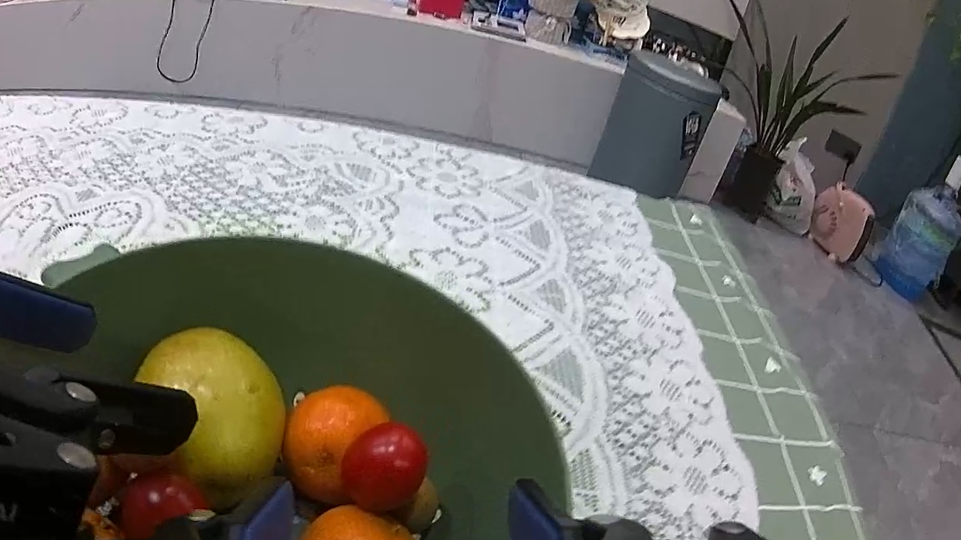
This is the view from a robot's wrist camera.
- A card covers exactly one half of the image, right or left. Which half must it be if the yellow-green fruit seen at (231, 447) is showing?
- right
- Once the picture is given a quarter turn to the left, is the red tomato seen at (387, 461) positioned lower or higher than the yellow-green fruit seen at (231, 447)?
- higher
